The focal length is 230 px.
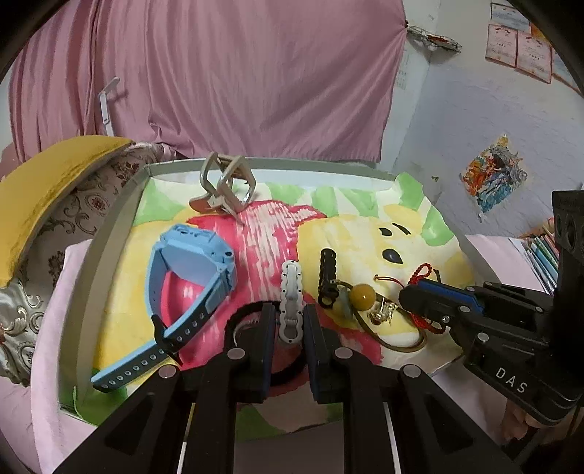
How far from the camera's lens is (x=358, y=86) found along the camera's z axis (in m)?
0.896

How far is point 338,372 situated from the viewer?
0.238 feet

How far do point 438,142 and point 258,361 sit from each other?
4.543 feet

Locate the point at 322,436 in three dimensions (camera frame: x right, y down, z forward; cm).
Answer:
(1.8, 9.8, 9.1)

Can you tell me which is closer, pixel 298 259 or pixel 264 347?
pixel 264 347

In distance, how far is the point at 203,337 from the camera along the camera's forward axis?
4.70 inches

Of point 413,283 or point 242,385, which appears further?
point 413,283

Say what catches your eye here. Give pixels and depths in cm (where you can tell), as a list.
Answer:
- black scalloped hair clip (327, 277): 16.5 cm
- white scalloped plastic hair clip (291, 292): 13.3 cm
- black elastic hair band (241, 317)
- perforated strap (193, 277): 13.5 cm
- grey-rimmed tray (110, 233): 13.6 cm

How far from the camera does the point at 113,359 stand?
0.091 meters

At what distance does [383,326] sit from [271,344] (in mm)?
93

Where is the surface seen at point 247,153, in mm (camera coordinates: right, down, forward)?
(-226, -549, 1126)

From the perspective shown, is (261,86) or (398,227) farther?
(261,86)

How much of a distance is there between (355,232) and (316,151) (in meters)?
1.106

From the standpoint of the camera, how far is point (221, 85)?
0.822 meters

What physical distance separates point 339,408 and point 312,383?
0.041 meters

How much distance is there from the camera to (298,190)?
0.856 ft

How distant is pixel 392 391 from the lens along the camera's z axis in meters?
0.063

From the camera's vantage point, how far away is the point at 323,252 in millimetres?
184
